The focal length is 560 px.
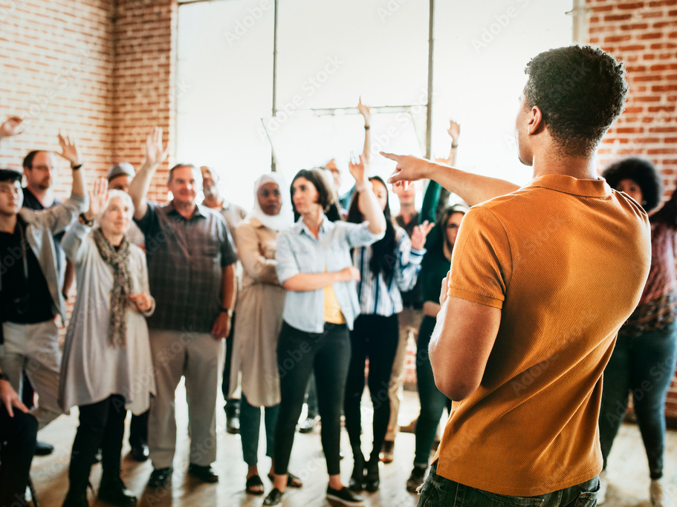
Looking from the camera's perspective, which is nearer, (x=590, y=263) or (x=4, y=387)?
(x=590, y=263)

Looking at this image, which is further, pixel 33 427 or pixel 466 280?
pixel 33 427

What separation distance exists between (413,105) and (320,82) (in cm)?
92

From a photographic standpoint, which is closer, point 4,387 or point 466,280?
point 466,280

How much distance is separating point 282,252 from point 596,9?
2.96 metres

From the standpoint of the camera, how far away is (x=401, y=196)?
12.8 ft

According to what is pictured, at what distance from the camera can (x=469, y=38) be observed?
4448mm

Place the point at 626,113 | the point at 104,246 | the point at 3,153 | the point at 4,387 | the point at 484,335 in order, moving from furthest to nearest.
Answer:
1. the point at 3,153
2. the point at 626,113
3. the point at 104,246
4. the point at 4,387
5. the point at 484,335

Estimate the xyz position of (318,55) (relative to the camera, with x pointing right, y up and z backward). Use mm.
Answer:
(-178, 1771, -5021)

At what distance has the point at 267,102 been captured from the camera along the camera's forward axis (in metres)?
5.28

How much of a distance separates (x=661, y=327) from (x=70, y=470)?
115 inches

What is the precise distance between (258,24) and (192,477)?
13.3 feet

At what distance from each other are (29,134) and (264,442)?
3.58 metres

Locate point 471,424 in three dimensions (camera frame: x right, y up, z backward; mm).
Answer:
(231, -298, -973)

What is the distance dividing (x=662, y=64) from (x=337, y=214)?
8.34 feet

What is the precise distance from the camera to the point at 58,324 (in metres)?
5.27

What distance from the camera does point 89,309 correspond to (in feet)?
8.75

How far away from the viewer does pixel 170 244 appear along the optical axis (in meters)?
3.03

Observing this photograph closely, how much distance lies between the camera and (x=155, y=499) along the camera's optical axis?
2.82m

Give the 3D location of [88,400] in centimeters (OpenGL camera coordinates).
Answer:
(-115, -68, -260)

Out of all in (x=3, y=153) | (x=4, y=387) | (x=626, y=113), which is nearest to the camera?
(x=4, y=387)

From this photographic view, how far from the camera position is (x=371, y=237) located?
2852 millimetres

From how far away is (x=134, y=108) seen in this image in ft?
19.2
